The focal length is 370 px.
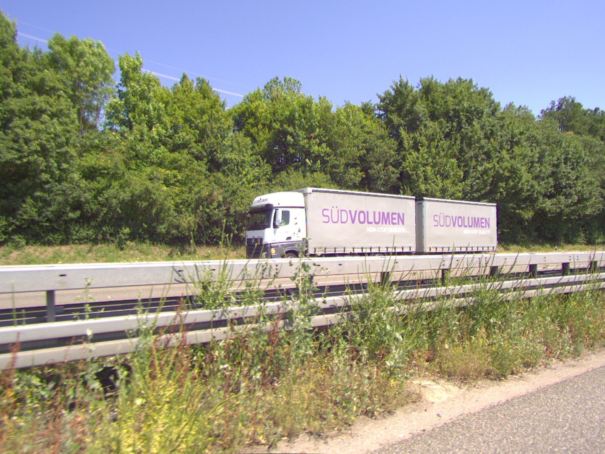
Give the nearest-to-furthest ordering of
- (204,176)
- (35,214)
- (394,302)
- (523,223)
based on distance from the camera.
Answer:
(394,302)
(35,214)
(204,176)
(523,223)

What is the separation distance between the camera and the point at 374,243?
21.0 metres

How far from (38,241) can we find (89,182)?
4.42 meters

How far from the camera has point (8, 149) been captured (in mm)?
18907

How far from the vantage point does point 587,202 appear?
2204 inches

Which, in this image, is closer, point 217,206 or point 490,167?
point 217,206

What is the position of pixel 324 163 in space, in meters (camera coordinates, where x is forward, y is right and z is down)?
(33.79, 1.93, -5.50)

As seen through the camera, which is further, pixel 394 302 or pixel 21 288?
pixel 394 302

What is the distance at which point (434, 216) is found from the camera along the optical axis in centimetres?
2420

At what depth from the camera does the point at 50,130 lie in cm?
2075

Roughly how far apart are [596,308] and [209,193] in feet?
73.1

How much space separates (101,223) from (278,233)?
12.5 meters

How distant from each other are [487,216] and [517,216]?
25909 millimetres

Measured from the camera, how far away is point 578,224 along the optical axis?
59164mm

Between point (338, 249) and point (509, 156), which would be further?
point (509, 156)

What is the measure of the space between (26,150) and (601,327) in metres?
24.7

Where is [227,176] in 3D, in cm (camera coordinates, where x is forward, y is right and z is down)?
(2786, -567, -368)

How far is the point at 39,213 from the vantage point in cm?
2140

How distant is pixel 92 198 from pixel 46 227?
3222mm

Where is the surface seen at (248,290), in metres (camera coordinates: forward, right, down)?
(3.77, -0.55, 0.63)

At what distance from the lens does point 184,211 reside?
80.0ft

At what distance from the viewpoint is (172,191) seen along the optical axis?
85.0 ft

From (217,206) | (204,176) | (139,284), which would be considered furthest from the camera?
(204,176)
